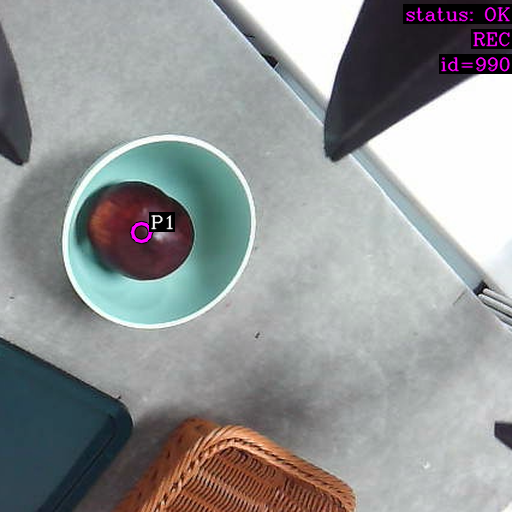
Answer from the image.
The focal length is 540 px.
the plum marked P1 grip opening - 0.065 m
